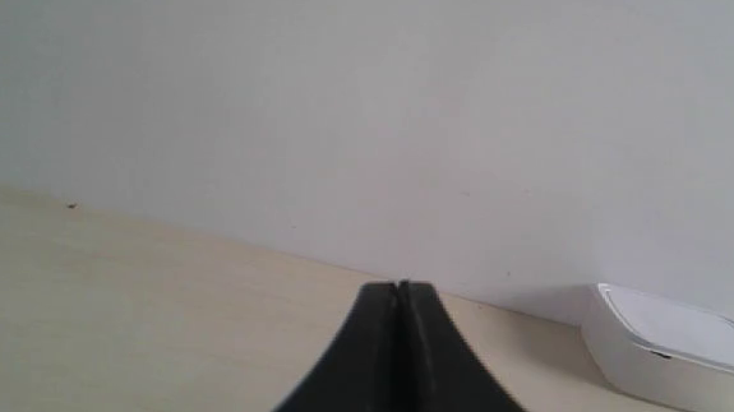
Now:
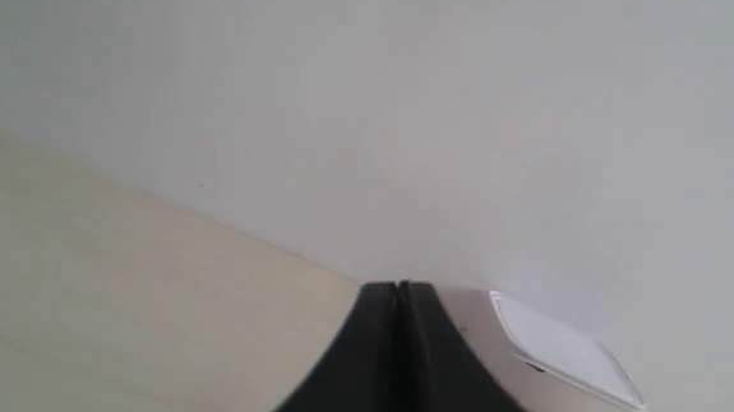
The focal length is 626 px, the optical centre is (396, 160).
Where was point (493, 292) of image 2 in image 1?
[601, 285]
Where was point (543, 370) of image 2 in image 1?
[669, 356]
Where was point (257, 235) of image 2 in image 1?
[354, 264]
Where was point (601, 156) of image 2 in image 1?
[690, 123]
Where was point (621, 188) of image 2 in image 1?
[718, 152]
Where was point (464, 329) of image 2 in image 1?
[578, 326]
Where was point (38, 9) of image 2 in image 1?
[122, 91]
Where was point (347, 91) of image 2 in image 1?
[414, 109]
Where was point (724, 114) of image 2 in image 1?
out of view
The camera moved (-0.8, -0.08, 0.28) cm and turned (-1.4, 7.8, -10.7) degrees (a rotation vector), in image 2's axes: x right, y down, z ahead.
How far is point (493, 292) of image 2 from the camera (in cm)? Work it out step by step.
Same point in image 1: (601, 285)
Lens distortion: small
Corrected for the turn = (601, 285) rotated by (1.4, -7.8, 10.7) degrees = (486, 292)
Parallax in x = 486 - 493 = -7 px, too small to triangulate
Estimated depth ≈ 74.3 cm
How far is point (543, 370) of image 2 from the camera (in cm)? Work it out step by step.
Same point in image 1: (669, 356)
Lens distortion: small
Corrected for the turn = (669, 356) rotated by (1.4, -7.8, 10.7) degrees = (535, 368)
Parallax in x = 535 - 543 = -8 px, too small to triangulate
Estimated depth ≈ 63.3 cm
